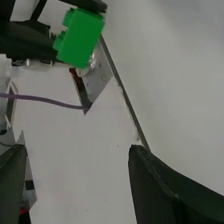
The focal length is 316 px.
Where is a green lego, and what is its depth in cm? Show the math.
Position in the image: (79, 36)
Edges: (67, 63), (88, 11)
Size in the image = √((88 − 67)² + (63 − 11)²) = 56 px
True size ≈ 3.4 cm
Depth = focal length × true size ÷ size in the image = 316 × 3.4 ÷ 56 = 19.2 cm
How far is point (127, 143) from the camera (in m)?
0.522
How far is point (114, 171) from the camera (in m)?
0.557
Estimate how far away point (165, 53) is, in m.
0.448
